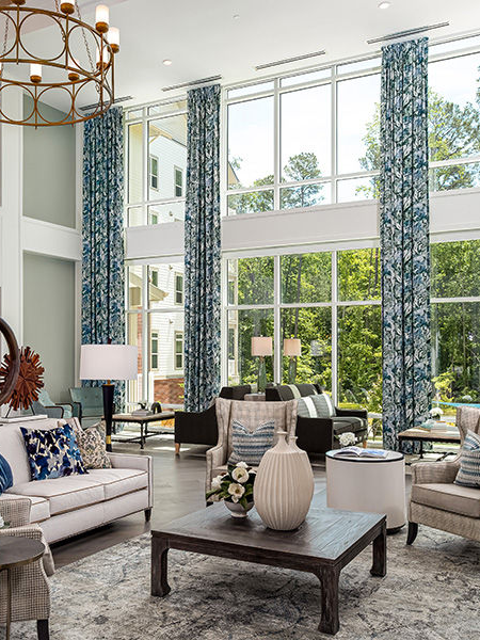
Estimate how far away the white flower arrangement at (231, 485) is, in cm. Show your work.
Opposite edges: (205, 493), (253, 493)
Physical size ≈ 27.9 cm
Apparent size = 253 - 205 = 48 px
Focal length ≈ 680 px
Distance from the camera = focal length · physical size / apparent size = 680 · 27.9 / 48 = 395.2 cm
